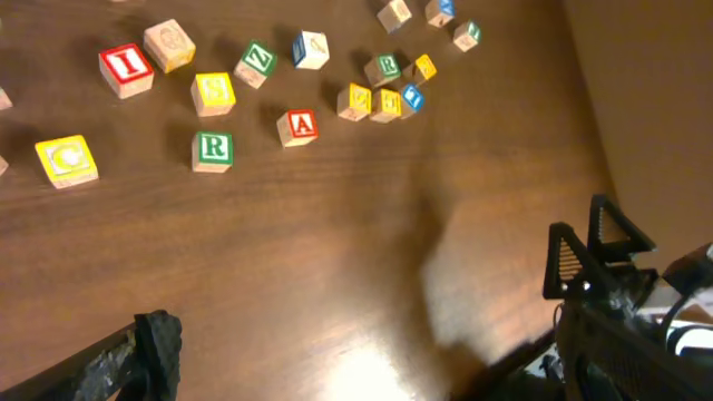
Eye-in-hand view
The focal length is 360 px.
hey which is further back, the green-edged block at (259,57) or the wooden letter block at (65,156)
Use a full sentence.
Between the green-edged block at (259,57) and the wooden letter block at (65,156), the more distant from the lens is the green-edged block.
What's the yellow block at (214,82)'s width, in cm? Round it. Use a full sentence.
The real width of the yellow block at (214,82) is roughly 3 centimeters.
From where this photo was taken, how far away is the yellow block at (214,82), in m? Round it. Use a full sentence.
From where the picture was taken, the yellow block at (214,82) is about 0.34 meters away.
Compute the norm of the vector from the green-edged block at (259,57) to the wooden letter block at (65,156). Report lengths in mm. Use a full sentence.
The distance from the green-edged block at (259,57) to the wooden letter block at (65,156) is 196 millimeters.
